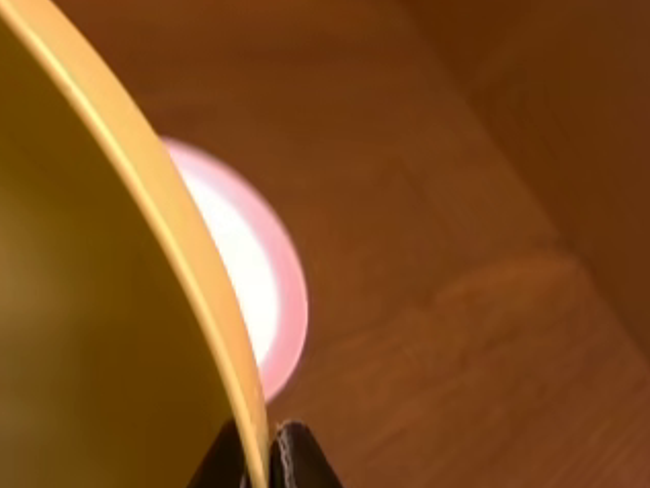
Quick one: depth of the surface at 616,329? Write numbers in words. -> Sixty-nine centimetres.
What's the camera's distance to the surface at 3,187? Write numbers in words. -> Eleven centimetres.
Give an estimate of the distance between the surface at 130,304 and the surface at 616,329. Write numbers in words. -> Sixty-seven centimetres.
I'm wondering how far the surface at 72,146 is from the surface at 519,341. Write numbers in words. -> Fifty-four centimetres.
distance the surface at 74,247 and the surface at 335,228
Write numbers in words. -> Forty-one centimetres.
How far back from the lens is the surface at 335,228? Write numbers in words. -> Fifty-two centimetres.
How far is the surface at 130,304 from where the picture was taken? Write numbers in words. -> Eleven centimetres.
